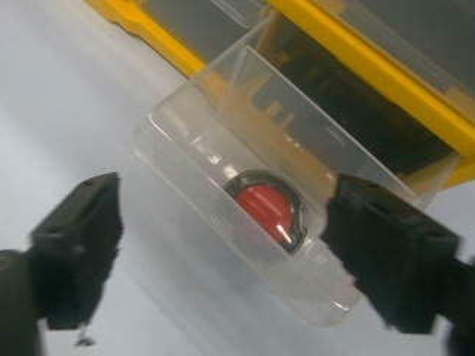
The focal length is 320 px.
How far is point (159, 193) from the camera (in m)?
0.240
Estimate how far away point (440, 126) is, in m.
0.150
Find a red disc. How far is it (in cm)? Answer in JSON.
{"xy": [263, 202], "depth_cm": 21.0}
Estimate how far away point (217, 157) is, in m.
0.255
